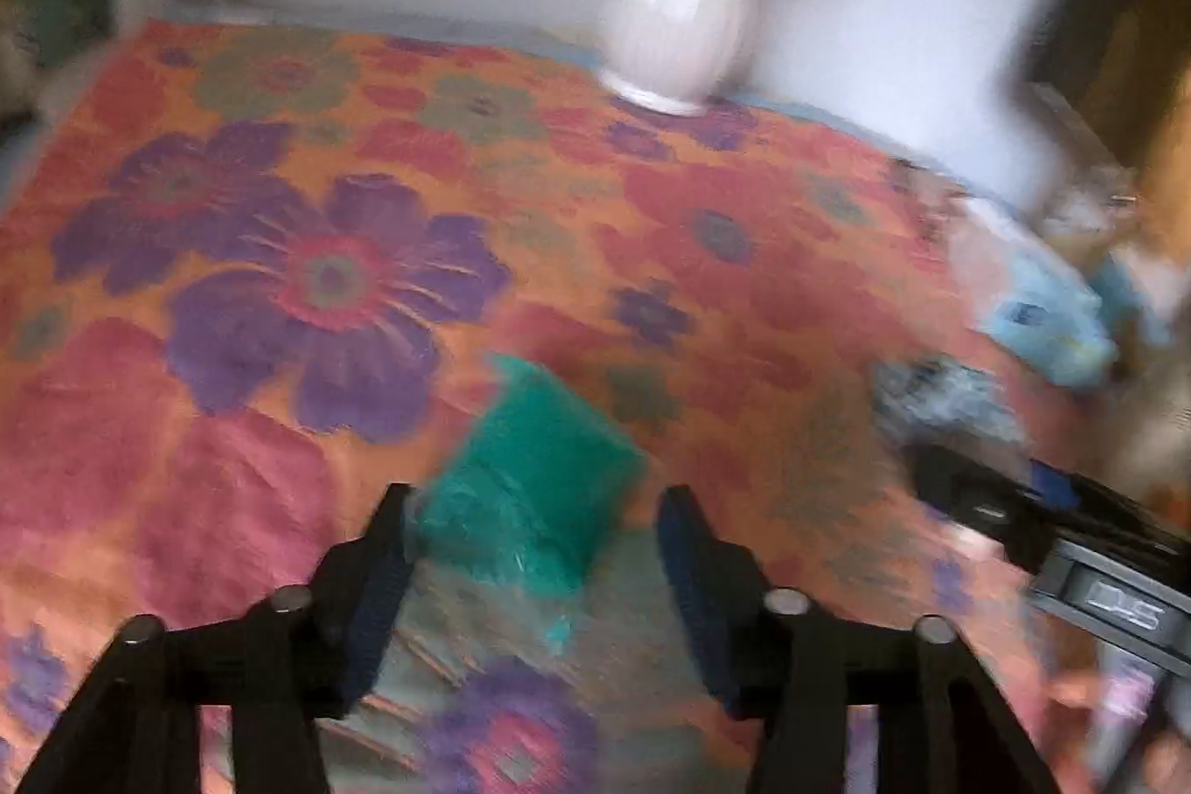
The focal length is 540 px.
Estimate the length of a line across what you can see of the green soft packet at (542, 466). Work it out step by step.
Real size ≈ 5.0 cm
Edge pixels: (481, 580), (580, 396)
Apparent size = sqrt((580 - 481)^2 + (580 - 396)^2) = 209 px
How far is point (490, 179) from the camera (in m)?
0.210
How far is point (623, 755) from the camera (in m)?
0.096
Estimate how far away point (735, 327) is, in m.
0.188
